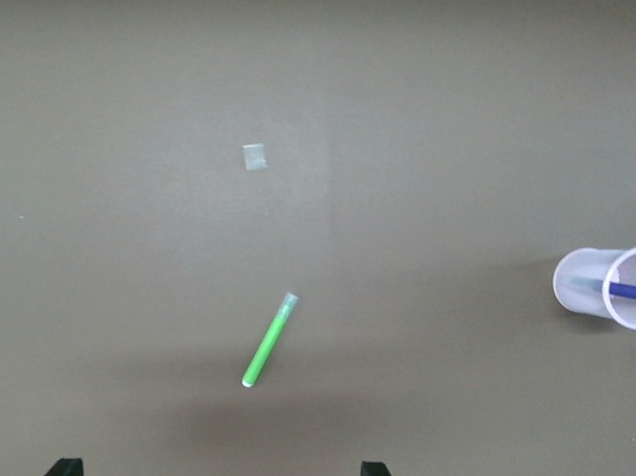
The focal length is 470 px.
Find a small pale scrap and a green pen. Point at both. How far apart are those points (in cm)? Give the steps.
Small pale scrap: pixel (254, 151), depth ≈ 57.4 cm
Green pen: pixel (278, 324), depth ≈ 59.0 cm
Offset in the image plane ≈ 21.6 cm
Depth offset = 59.0 - 57.4 = 1.6 cm
Straight-line distance = √(offset in the image plane² + depth offset²) = √(21.6² + 1.6²) = 21.7 cm
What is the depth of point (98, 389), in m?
0.611
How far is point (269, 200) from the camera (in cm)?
58.0
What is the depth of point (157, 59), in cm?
56.4
